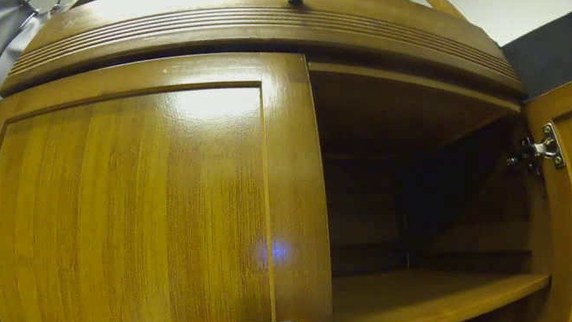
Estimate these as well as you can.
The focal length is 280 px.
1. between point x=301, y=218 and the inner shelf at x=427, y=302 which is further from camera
the inner shelf at x=427, y=302
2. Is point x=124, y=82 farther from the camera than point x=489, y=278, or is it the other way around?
point x=489, y=278
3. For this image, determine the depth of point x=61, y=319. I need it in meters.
0.091 m
